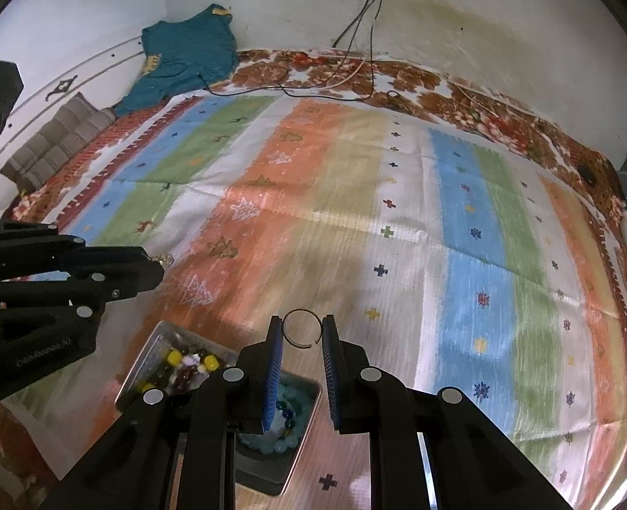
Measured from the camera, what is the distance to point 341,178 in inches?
15.46

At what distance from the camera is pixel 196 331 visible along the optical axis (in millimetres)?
244

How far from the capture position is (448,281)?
11.26 inches

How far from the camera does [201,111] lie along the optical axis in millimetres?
549

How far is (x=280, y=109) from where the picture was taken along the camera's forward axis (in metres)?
0.532

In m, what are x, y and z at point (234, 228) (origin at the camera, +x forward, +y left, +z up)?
(0.327, 0.101, 0.035)

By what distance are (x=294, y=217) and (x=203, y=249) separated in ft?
0.404

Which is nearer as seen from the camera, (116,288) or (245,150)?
(116,288)

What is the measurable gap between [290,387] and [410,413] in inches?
6.40

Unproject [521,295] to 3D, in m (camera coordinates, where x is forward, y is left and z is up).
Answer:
(0.278, -0.288, -0.053)

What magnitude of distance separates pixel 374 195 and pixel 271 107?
0.360 meters

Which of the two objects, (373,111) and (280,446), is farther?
(373,111)

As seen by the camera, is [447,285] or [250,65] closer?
[447,285]

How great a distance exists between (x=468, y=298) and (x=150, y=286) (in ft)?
1.041

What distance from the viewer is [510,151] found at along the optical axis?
53.1 cm

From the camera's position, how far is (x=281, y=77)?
0.671m

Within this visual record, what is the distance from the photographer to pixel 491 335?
249 mm

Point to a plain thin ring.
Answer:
[303, 329]
